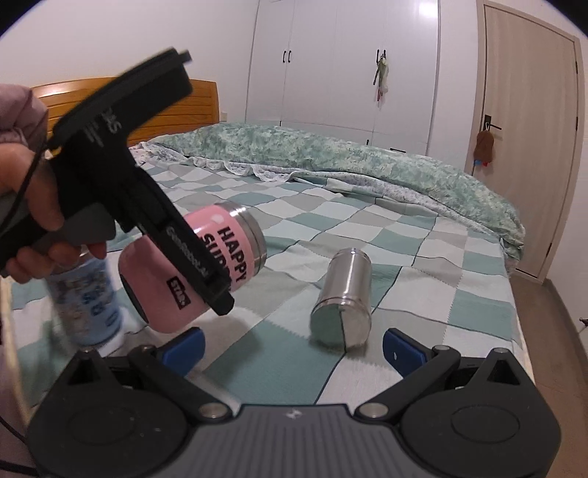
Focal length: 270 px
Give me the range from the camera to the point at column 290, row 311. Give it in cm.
33.0 centimetres
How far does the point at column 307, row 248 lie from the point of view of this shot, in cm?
49.4 centimetres
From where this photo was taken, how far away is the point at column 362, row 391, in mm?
224 millimetres
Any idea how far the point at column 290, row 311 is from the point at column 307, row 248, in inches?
7.4 inches
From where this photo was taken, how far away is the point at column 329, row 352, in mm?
271 millimetres
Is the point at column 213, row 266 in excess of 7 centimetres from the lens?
Yes
